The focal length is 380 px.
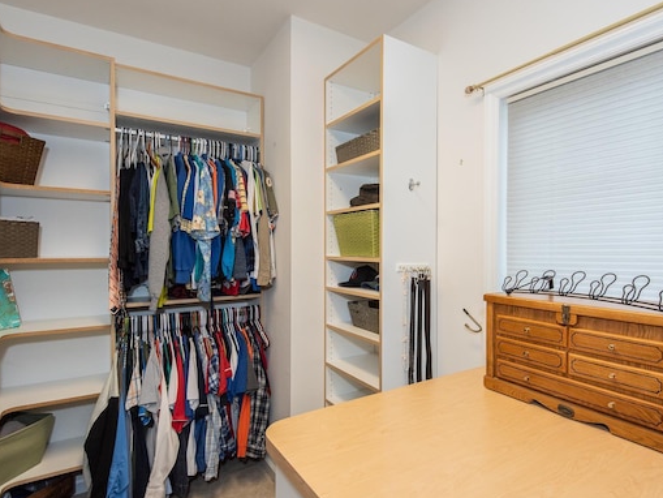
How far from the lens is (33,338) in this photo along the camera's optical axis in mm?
2234

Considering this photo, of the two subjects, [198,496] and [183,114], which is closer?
[198,496]

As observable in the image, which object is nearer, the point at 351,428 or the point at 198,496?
the point at 351,428

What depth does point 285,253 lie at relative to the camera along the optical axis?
7.47 feet

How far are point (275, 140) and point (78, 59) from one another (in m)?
1.10

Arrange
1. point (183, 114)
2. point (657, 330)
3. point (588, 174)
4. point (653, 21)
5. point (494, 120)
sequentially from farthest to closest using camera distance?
1. point (183, 114)
2. point (494, 120)
3. point (588, 174)
4. point (653, 21)
5. point (657, 330)

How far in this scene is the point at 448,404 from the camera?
3.85 ft

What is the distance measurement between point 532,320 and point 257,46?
2.39m

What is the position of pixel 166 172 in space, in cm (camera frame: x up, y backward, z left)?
(42, -217, 92)

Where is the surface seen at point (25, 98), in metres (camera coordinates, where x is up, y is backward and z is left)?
(0.85, -2.24, 1.72)

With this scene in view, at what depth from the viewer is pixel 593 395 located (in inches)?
39.2

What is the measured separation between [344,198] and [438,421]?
1.53m

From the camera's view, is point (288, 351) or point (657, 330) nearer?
point (657, 330)

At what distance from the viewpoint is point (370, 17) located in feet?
7.24

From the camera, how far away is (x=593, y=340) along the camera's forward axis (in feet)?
3.30

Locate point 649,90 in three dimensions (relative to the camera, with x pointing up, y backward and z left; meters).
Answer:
(0.53, -1.22, -1.06)

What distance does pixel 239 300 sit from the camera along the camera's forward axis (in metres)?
2.69

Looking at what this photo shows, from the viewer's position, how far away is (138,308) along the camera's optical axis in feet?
7.68

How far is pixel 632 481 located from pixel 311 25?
8.19 ft

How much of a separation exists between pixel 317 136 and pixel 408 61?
68 cm

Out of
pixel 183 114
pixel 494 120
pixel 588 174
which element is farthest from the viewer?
pixel 183 114

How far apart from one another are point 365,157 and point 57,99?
1.87 m

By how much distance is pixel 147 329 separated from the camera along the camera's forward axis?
2291 millimetres
